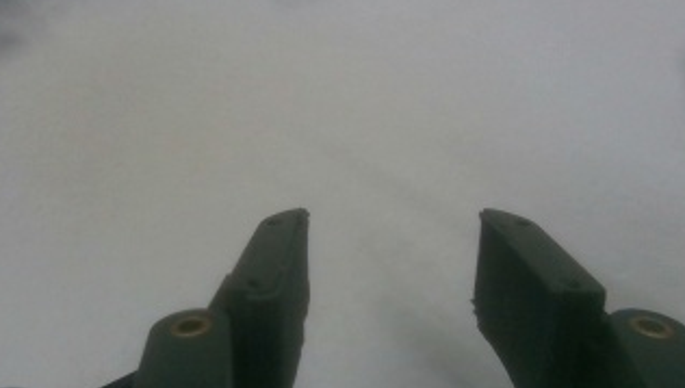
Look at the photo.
- Give me the difference in range between point (50, 319) and point (631, 350), the first being farther. In meters, please. Leave out the unit.
= 0.107
- distance camera point (48, 198)
In meters, please. Leave out the unit.
= 0.203
- If you measured from the camera, how much farther would point (24, 3) be than point (475, 378)? In meters, please. Leave out the unit.
= 0.186
